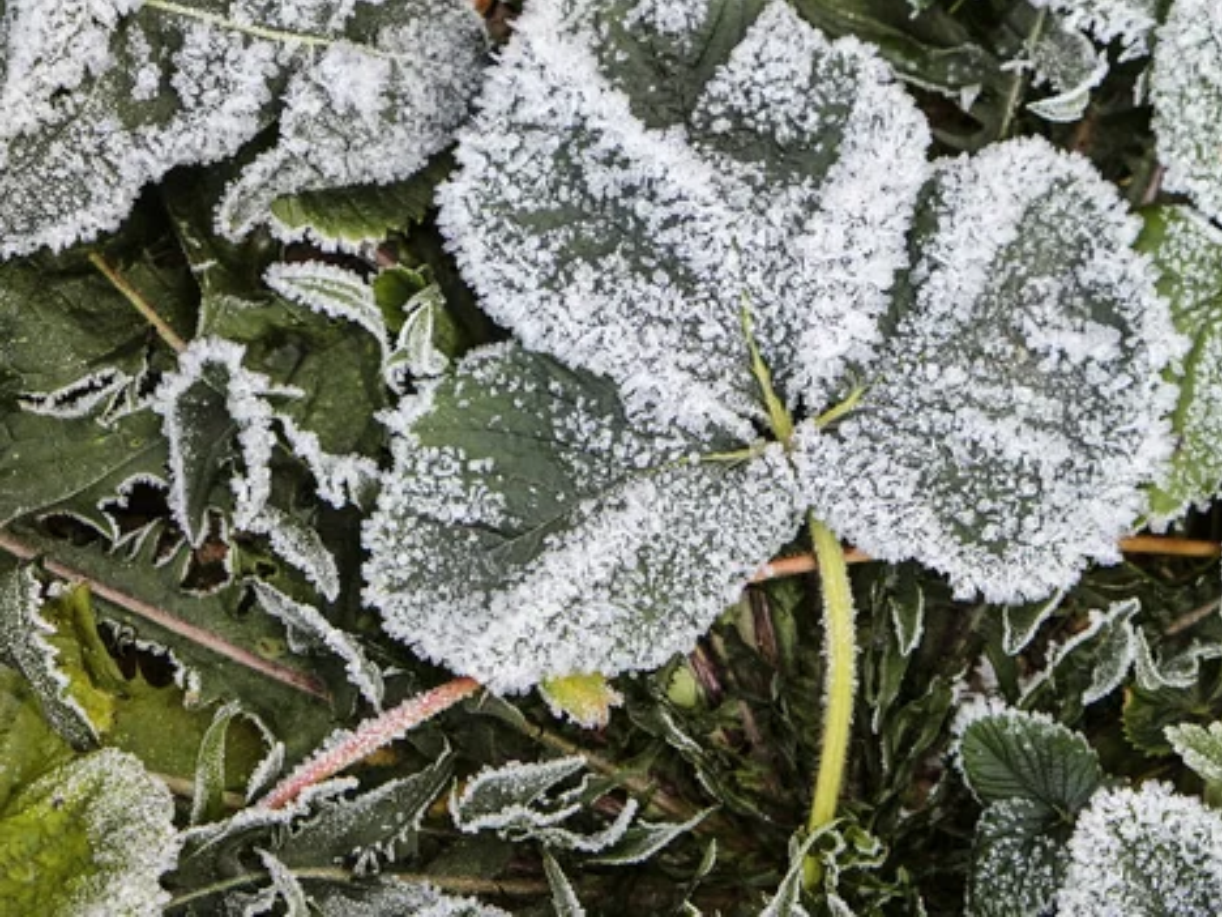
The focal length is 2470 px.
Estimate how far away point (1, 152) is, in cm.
30.2
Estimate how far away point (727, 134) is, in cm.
30.4
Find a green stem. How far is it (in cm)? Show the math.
Position in the image: (834, 683)
Edges: (818, 884), (831, 531)
Span in the image = √((831 − 818)² + (884 − 531)²) = 353 px
Real span ≈ 4.5 cm
Distance from the camera = focal length × real span / span in the image = 2470 × 4.5 / 353 = 31.5 cm
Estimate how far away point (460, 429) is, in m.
0.309
